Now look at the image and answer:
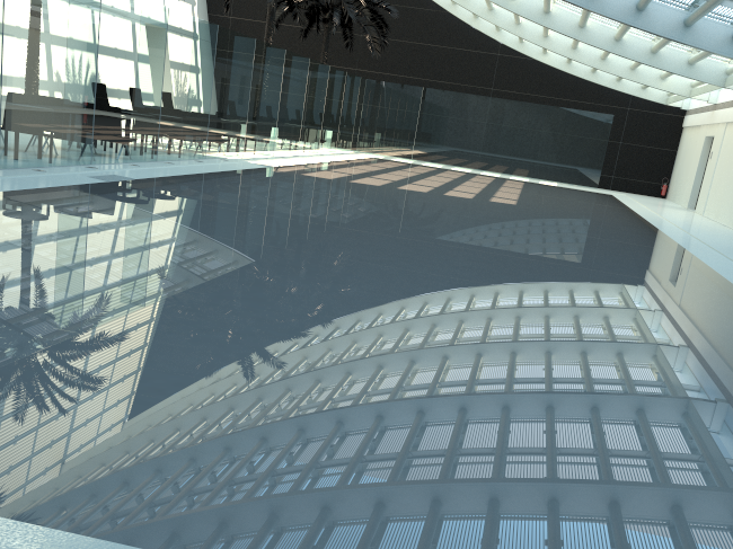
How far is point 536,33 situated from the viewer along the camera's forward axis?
3271 centimetres

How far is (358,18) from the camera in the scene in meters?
40.1

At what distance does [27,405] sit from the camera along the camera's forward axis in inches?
166

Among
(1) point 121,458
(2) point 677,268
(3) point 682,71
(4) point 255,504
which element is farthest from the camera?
(3) point 682,71

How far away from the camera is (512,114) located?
38290 millimetres

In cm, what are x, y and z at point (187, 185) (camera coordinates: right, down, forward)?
(-276, -134, 1556)

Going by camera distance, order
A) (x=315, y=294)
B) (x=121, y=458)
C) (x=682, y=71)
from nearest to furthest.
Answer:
(x=121, y=458), (x=315, y=294), (x=682, y=71)

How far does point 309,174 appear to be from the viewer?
22.6 meters

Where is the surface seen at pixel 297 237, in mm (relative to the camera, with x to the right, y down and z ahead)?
(-786, -404, 11325)

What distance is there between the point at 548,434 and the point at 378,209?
1165cm

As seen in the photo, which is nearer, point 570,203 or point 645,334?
point 645,334

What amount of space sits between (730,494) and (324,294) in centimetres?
413

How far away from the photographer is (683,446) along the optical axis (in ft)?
16.9

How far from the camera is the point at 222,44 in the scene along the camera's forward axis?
2162 centimetres

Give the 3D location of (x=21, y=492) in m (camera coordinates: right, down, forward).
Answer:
(-1.19, 0.74, 3.29)

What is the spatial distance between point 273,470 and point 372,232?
9.16 meters

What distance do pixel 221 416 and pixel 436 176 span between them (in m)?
26.3

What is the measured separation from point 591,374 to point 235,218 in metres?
6.63

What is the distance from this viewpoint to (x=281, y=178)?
65.5 ft

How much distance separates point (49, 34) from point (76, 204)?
3.98 meters

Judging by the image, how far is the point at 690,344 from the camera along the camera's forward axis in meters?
8.28

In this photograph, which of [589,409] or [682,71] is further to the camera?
[682,71]

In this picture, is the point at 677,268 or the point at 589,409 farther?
the point at 677,268
